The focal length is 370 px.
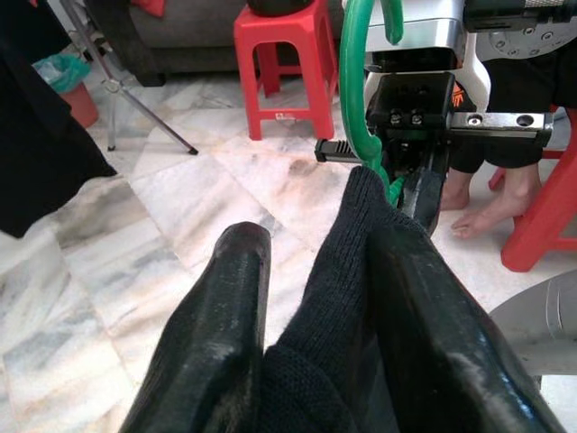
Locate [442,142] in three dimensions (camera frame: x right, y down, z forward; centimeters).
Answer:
(8.0, -3.8, 19.1)

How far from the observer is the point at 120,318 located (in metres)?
1.024

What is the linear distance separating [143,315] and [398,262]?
1077mm

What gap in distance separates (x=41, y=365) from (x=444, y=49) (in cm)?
120.1

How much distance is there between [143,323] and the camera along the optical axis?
100.6 centimetres

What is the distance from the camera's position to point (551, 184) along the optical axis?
0.794m

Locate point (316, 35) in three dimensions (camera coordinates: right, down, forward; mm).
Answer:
(82, -564, 1146)

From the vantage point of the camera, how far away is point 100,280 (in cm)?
111.3

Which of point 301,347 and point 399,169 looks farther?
point 399,169

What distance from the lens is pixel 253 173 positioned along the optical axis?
4.327 feet

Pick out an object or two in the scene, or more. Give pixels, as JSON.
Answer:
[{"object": "red plastic stool", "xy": [288, 64]}]

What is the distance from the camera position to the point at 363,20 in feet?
0.289

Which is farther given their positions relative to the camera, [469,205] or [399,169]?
[469,205]

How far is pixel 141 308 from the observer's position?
1.034 m

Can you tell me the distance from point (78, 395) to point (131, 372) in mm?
137

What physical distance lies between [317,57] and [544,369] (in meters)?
1.047

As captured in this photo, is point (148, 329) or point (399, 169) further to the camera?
point (148, 329)

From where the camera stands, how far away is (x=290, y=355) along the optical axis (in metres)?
0.070
